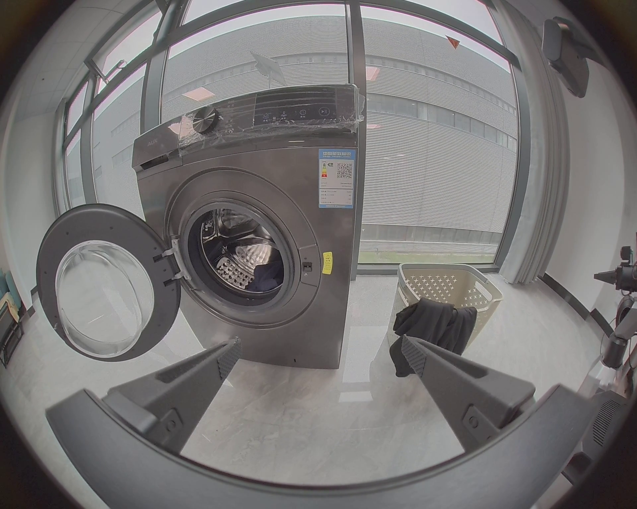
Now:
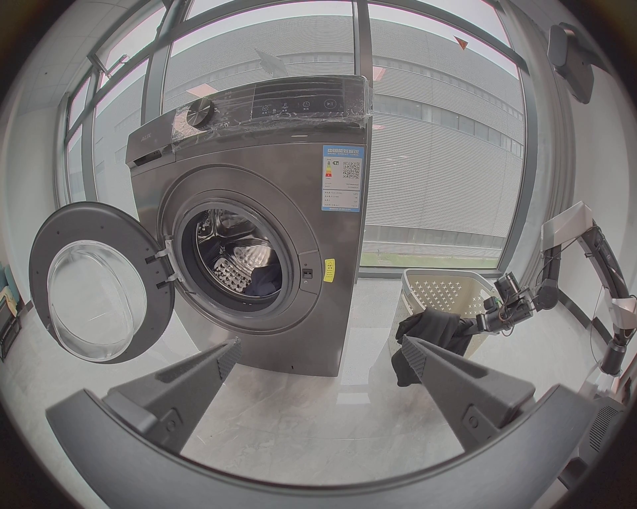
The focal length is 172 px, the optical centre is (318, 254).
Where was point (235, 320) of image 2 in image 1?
[239, 315]
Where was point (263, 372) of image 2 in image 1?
[266, 366]
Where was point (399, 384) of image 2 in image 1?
[398, 374]
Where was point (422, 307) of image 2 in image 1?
[417, 298]
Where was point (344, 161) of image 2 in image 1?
[338, 163]
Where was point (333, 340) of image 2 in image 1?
[333, 331]
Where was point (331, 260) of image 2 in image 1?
[329, 254]
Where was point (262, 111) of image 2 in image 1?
[263, 118]
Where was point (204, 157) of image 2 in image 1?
[210, 161]
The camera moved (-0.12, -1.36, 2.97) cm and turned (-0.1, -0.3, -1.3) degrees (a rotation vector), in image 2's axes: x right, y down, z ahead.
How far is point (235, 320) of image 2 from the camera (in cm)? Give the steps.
In image 1: (239, 315)
Lens distortion: too large to triangulate
Depth ~ 46.3 cm
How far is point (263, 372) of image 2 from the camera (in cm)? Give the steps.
In image 1: (266, 366)
Lens distortion: too large to triangulate
Depth ~ 56.6 cm
